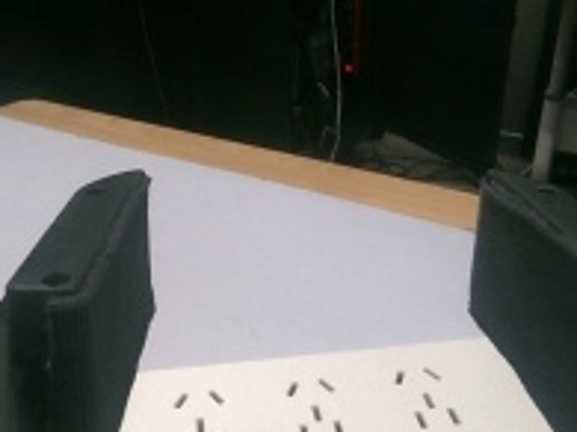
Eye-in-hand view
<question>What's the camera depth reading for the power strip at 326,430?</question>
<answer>24.4 cm</answer>
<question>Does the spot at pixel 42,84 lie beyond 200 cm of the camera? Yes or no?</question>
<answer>no</answer>
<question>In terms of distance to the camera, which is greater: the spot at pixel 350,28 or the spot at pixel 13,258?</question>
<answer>the spot at pixel 350,28</answer>
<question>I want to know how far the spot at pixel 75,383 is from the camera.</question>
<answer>6.9 cm</answer>
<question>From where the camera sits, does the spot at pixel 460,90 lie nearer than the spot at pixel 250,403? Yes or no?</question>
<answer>no</answer>
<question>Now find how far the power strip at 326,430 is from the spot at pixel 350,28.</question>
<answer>202.9 cm</answer>
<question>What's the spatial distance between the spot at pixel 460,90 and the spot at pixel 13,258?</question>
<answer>184.5 cm</answer>
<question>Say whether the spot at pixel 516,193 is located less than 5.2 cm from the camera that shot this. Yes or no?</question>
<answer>no</answer>
